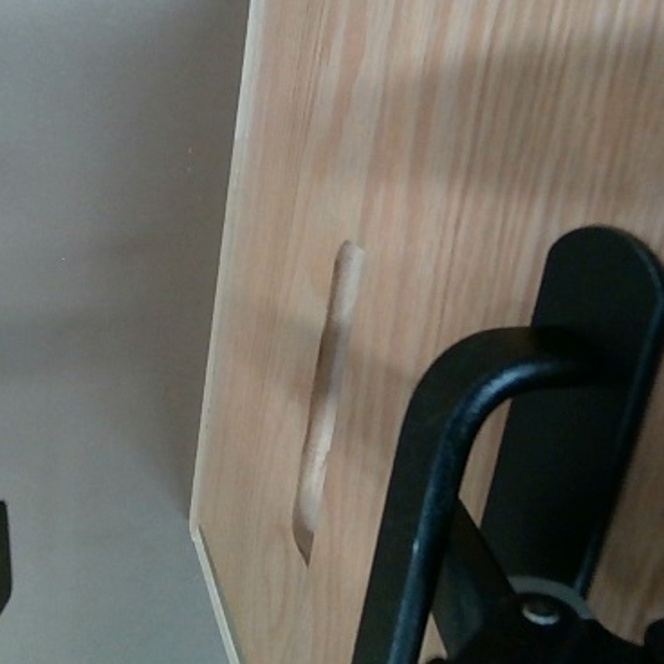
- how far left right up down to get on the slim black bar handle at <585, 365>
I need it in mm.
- 71 mm to the right / 37 mm up
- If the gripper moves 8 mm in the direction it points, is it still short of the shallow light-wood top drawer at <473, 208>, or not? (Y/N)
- Y
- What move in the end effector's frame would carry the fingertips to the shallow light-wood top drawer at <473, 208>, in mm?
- 64 mm to the right / 61 mm up / 19 mm forward
